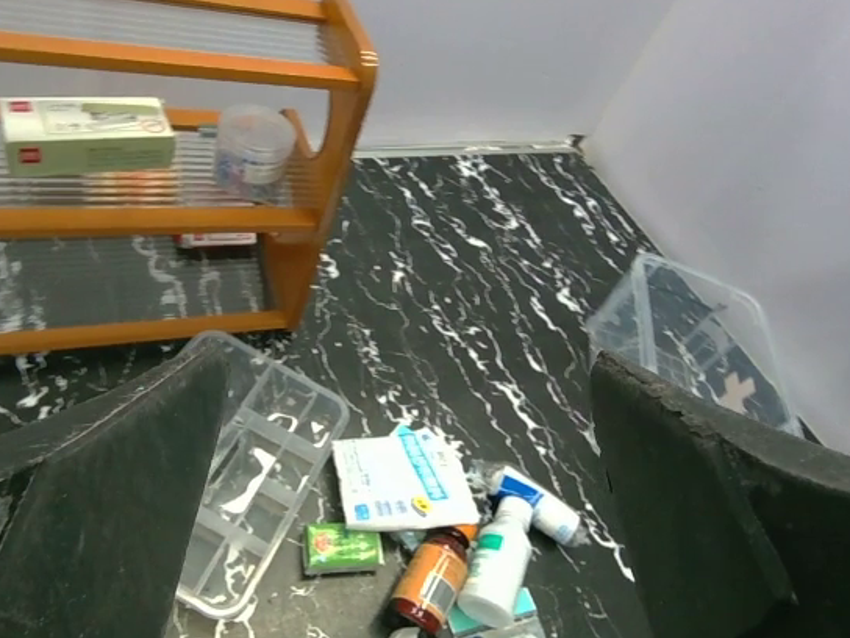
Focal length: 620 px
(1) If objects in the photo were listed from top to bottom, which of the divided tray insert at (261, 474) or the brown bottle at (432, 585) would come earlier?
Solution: The divided tray insert.
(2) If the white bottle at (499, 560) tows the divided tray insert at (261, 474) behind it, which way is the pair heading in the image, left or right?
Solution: Right.
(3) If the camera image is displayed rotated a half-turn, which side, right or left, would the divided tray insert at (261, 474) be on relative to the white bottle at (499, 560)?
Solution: Right.
